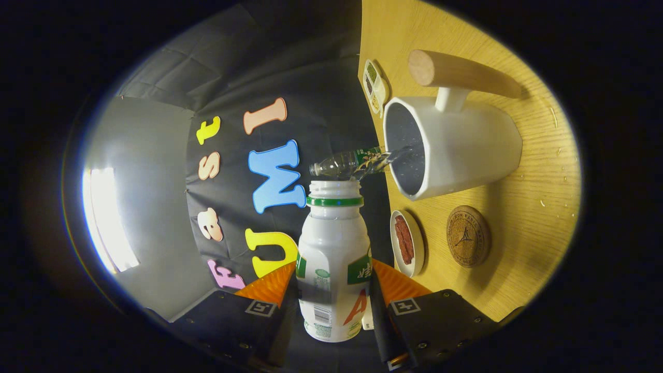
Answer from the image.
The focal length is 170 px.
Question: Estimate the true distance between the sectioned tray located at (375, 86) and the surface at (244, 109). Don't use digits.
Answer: Eighty-one centimetres.

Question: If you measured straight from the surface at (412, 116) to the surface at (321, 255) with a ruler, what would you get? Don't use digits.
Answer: Eleven centimetres.

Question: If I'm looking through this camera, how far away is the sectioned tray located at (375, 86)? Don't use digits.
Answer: Forty-four centimetres.

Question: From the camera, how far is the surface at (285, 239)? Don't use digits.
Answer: Seventy-seven centimetres.

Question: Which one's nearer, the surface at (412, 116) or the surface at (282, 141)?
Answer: The surface at (412, 116).

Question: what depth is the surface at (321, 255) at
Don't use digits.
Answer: Nine centimetres.

